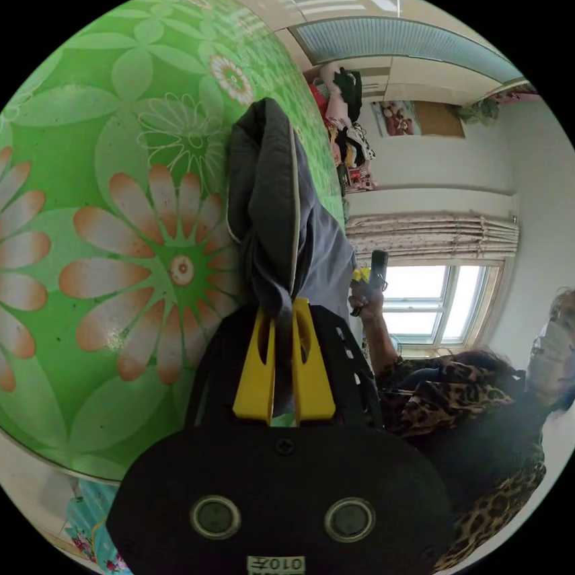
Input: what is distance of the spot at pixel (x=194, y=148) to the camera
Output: 3.9 inches
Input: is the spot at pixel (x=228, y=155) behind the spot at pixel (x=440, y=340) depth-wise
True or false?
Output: False
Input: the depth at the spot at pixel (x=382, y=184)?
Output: 69.8 inches
